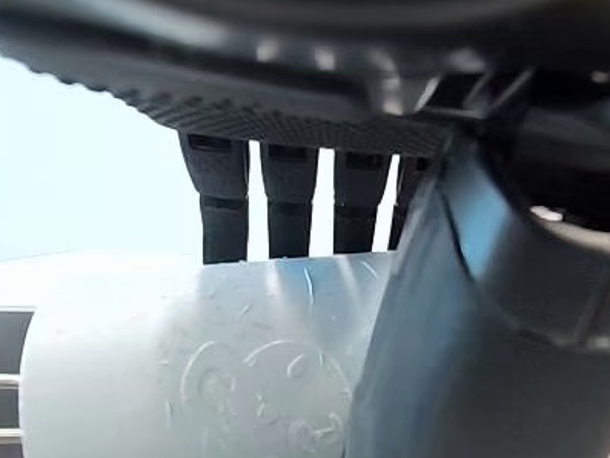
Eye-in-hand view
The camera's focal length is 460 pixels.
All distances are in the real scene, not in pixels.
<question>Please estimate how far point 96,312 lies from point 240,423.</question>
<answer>The actual distance between point 96,312 and point 240,423 is close to 0.041 m.</answer>
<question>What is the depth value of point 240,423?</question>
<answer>Point 240,423 appears at a camera distance of 0.097 m.</answer>
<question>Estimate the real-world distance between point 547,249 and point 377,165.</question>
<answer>The distance from point 547,249 to point 377,165 is 0.076 m.</answer>
